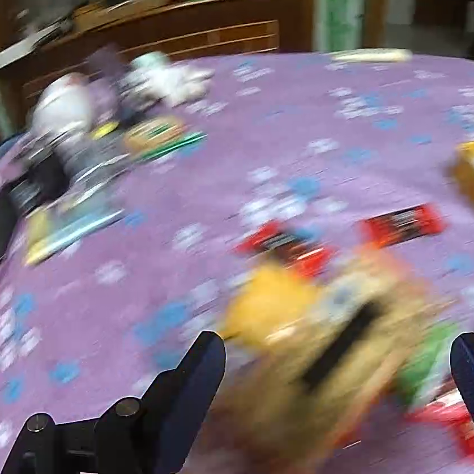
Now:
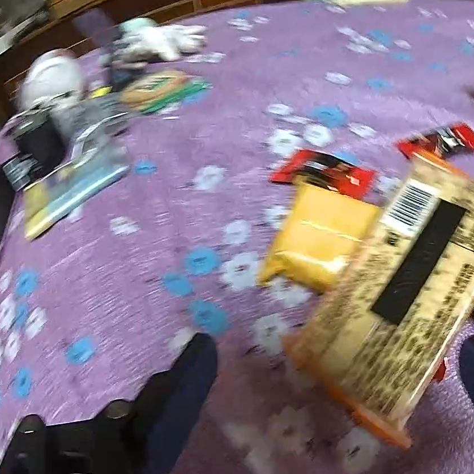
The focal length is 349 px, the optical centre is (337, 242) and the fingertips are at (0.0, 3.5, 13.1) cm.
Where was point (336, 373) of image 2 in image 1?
[260, 428]
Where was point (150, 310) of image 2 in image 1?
[125, 350]
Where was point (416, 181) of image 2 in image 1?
[354, 274]
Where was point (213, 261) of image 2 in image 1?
[181, 317]
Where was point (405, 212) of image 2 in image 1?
[341, 300]
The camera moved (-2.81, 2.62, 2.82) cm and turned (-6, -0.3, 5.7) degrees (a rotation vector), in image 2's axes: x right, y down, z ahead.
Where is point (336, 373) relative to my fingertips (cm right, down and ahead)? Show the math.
Same point in image 1: (260, 428)
Lens distortion: too large to triangulate
Estimated depth ≈ 12.9 cm
Right of the camera ≈ 0.0 cm
Down from the camera ≈ 5.1 cm
From the fingertips = (right, down, depth) − fingertips = (0.0, 5.1, 12.9) − (0.0, 3.5, 13.1) = (0.0, 1.6, -0.2) cm
Between the fingers? maybe
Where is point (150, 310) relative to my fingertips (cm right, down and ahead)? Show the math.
Same point in image 1: (125, 350)
Lens distortion: too large to triangulate
Estimated depth ≈ 17.5 cm
Right of the camera ≈ -10.5 cm
Down from the camera ≈ 3.9 cm
From the fingertips = (right, down, depth) − fingertips = (-10.5, 3.9, 17.5) − (0.0, 3.5, 13.1) = (-10.5, 0.4, 4.4) cm
Between the fingers? no
